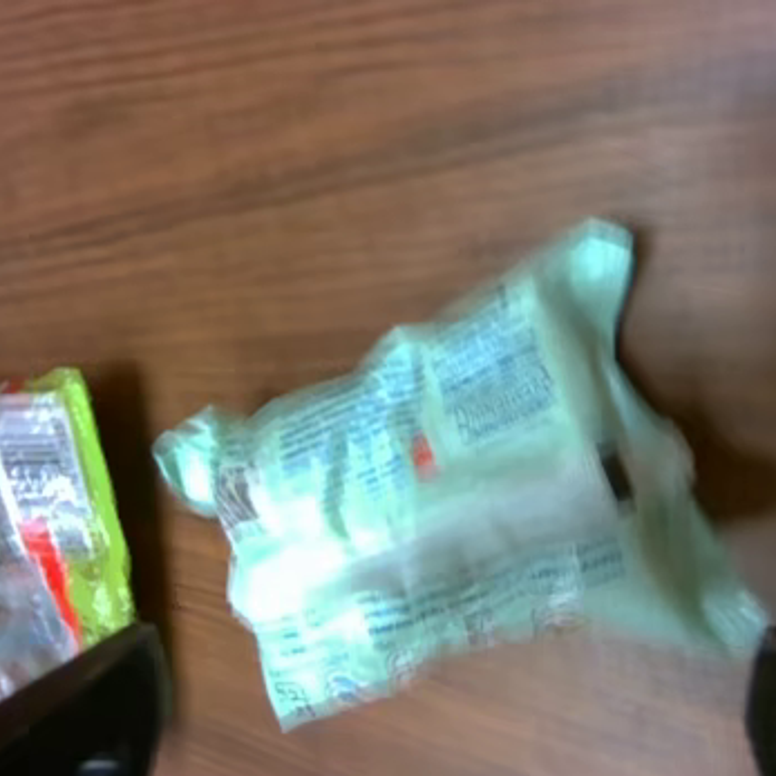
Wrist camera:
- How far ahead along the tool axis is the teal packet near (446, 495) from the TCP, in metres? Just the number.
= 0.051
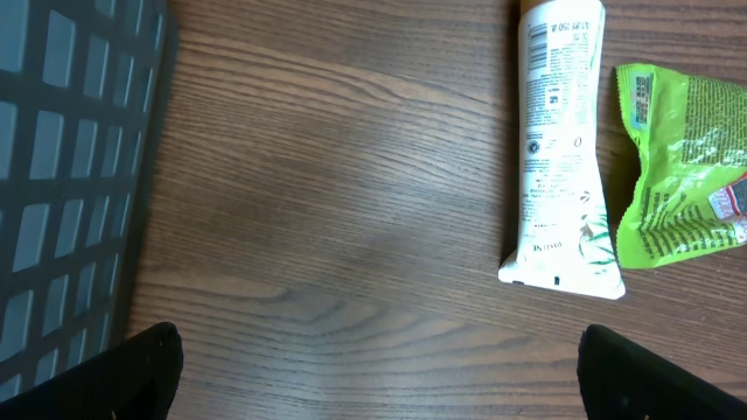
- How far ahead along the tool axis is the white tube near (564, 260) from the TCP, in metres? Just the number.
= 0.132
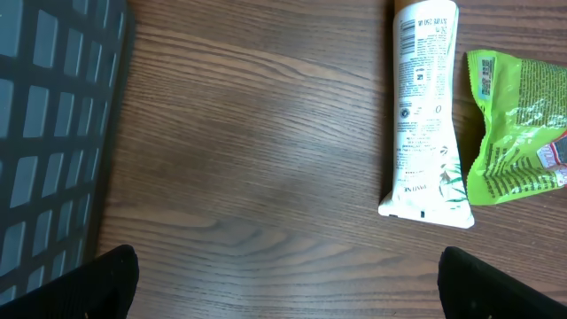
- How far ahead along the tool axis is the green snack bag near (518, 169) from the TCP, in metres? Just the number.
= 0.153
